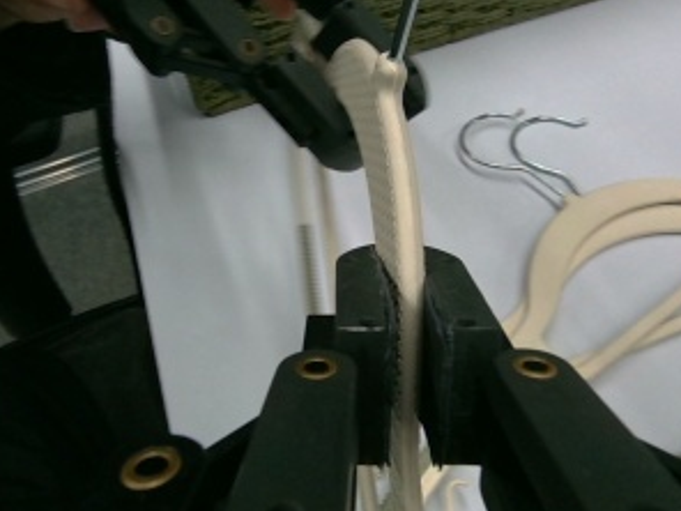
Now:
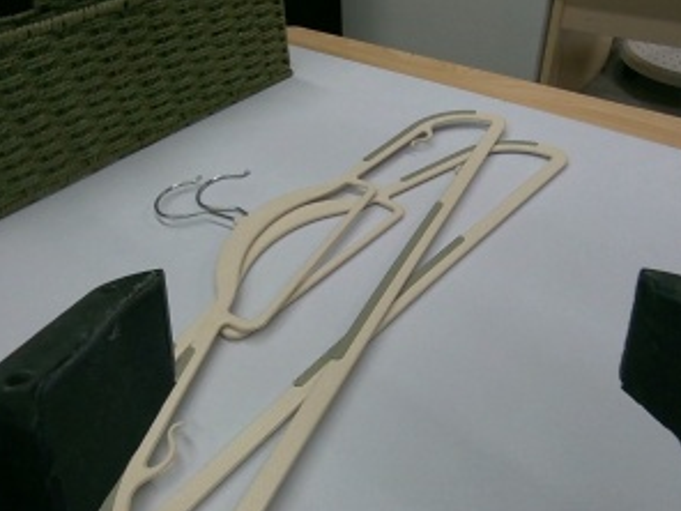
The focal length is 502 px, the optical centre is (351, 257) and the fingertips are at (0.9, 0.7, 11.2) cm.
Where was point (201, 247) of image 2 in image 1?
[509, 218]
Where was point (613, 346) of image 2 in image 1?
out of view
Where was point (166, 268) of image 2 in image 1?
[464, 238]
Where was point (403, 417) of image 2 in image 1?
out of view
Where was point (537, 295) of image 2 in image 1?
out of view
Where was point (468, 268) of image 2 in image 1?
out of view
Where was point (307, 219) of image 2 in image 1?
[664, 229]
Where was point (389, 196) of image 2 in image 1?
out of view
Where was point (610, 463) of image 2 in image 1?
out of view
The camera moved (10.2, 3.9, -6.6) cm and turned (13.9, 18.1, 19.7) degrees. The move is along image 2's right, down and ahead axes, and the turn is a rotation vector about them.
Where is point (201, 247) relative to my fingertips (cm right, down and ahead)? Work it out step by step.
In image 1: (509, 218)
Lens distortion: small
Without the rotation = (509, 218) rotated by (-13.9, -18.1, -19.7) degrees = (347, 316)
Disparity in x = 347 - 201 = 146 px
Pixels from centre = 347 - 351 = -4 px
Depth = (focal length * move right - pixels from centre * move ahead) / disparity = (502 * 10.2 - (-4) * (-6.6)) / 146 = (5120.4 - 26.4) / 146 = 5094 / 146 = 34.9 cm
Right of the camera = (x - centre x) * depth / focal length = (201 - 351) * 34.9 / 502 = -10.4 cm
Down from the camera = (y - centre y) * depth / focal length = (247 - 257) * 34.9 / 502 = -0.7 cm
Offset = (right, down, depth) - fingertips = (-10.4, -0.7, 34.9) - (0.9, 0.7, 11.2) = (-11.3, -1.4, 23.7) cm
Would the fingertips close on that exact spot? no
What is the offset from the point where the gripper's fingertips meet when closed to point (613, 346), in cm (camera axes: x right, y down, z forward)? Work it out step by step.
In image 1: out of view, so can't triangulate
Estimated depth ~ 25.9 cm
Right of the camera = (x - centre x) * depth / focal length = (613 - 351) * 25.9 / 502 = 13.5 cm
Down from the camera = (y - centre y) * depth / focal length = (346 - 257) * 25.9 / 502 = 4.6 cm
Offset = (right, down, depth) - fingertips = (13.5, 4.6, 25.9) - (0.9, 0.7, 11.2) = (12.6, 3.9, 14.7) cm
Would the fingertips close on that exact spot? no
